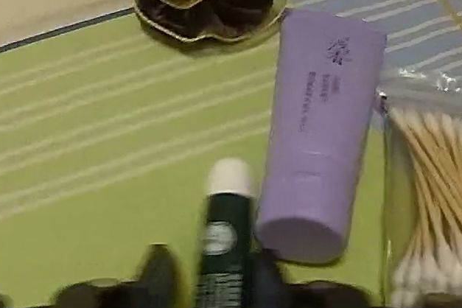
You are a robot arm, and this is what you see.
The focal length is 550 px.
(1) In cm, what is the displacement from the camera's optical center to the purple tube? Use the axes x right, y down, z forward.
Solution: (4.0, -2.4, 18.6)
